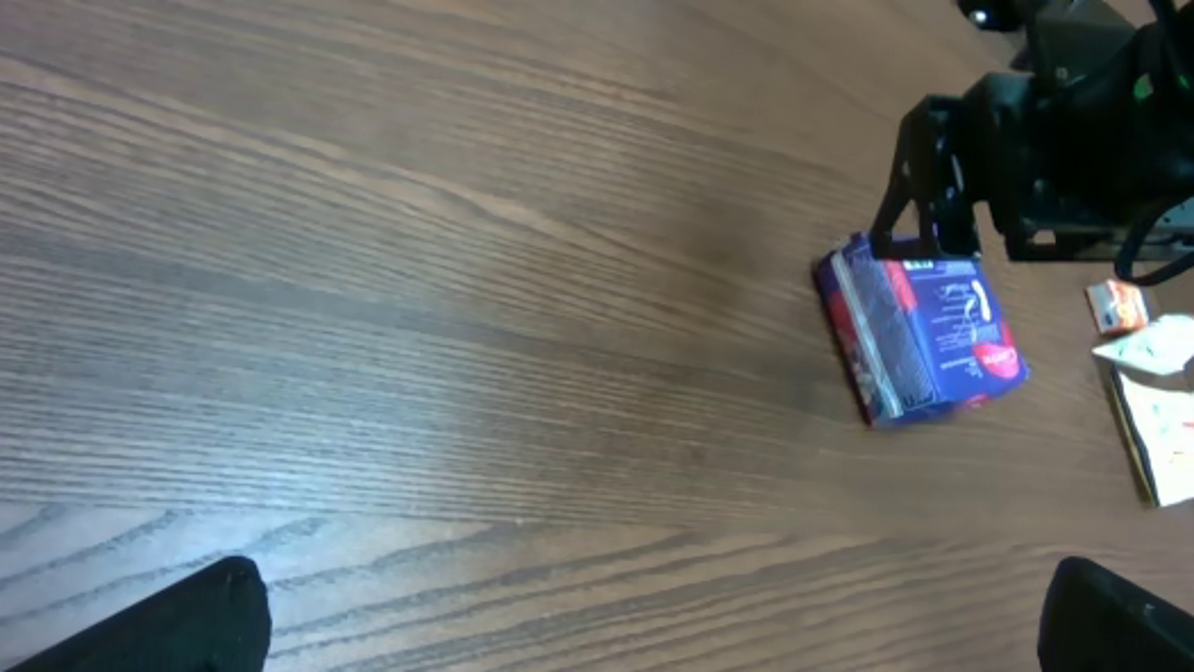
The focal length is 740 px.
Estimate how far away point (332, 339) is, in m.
0.299
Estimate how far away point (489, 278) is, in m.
0.352
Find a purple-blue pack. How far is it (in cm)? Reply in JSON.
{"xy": [922, 332], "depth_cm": 44.9}
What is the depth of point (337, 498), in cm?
27.9
